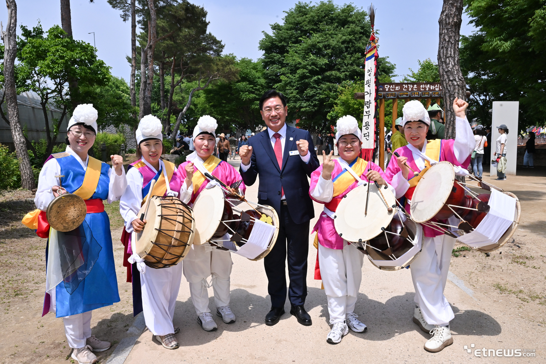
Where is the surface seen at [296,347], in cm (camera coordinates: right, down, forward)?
(20, 143, 337)

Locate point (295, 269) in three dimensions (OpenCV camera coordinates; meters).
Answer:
(0.22, 0.86, 3.86)

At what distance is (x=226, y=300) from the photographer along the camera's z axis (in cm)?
392

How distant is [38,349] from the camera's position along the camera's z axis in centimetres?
340

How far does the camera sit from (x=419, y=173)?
11.0 ft

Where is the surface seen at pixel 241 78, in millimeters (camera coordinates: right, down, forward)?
(-3151, -10227, 38695)

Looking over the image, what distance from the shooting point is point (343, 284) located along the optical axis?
11.6ft

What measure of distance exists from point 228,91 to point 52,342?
37687 mm

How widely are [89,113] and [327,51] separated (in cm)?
2901

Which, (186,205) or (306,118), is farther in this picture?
(306,118)

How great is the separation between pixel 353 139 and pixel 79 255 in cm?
250

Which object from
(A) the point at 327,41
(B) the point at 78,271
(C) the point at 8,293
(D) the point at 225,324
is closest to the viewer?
(B) the point at 78,271

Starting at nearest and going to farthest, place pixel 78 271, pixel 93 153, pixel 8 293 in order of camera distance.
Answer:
pixel 78 271
pixel 8 293
pixel 93 153

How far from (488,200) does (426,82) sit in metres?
9.13

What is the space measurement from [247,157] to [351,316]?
179 centimetres

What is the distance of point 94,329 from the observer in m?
3.80

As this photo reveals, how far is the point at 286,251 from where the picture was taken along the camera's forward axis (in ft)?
13.1

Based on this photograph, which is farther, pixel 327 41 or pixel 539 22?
pixel 327 41

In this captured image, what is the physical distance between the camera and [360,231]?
10.3 feet

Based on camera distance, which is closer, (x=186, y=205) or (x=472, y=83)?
(x=186, y=205)

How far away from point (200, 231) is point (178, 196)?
45cm

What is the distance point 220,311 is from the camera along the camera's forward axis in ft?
12.9

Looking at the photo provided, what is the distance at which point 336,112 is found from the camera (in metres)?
27.6
